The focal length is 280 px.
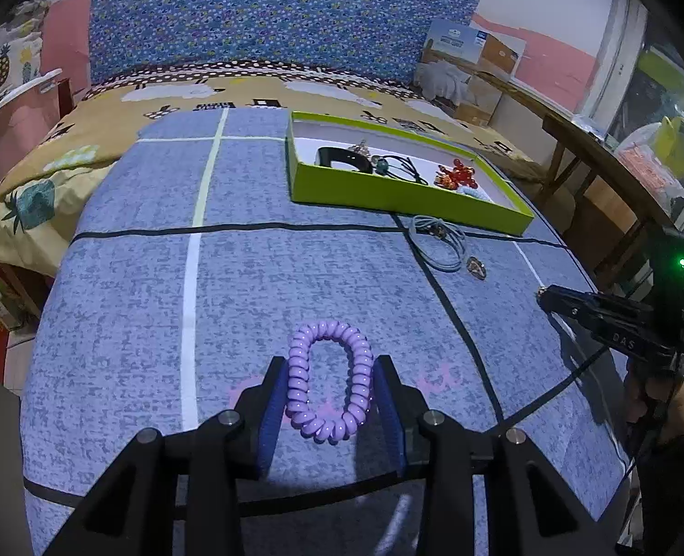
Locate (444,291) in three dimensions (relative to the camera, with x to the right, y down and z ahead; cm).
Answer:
(7.2, 0.9, 19.1)

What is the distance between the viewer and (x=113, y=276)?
126 millimetres

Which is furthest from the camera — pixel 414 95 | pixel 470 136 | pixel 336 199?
pixel 414 95

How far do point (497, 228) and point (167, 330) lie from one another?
1.033 feet

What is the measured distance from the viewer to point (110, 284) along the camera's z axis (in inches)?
4.79

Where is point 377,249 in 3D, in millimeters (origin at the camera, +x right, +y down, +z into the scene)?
(26, -21, 201)

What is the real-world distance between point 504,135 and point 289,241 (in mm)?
1573

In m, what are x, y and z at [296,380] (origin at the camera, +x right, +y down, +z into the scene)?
(-0.020, 0.045, 0.118)

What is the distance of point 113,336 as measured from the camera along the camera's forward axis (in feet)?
0.343

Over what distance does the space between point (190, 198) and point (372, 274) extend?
0.148m

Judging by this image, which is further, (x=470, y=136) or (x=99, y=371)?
(x=470, y=136)

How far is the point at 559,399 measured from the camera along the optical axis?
0.150 m

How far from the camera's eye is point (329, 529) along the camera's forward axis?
8.0 centimetres

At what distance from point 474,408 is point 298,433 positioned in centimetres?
9.6

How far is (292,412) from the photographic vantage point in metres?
0.110

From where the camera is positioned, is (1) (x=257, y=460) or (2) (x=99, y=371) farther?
(2) (x=99, y=371)

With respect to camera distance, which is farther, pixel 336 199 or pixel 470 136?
pixel 470 136

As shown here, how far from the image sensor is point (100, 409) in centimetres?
8.1

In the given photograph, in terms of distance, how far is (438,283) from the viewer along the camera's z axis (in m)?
0.195

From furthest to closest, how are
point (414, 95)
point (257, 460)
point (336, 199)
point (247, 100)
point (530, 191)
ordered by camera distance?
point (414, 95), point (530, 191), point (247, 100), point (336, 199), point (257, 460)

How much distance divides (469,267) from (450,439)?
178 mm

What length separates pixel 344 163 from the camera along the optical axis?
27.9cm

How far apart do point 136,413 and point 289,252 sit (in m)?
0.129
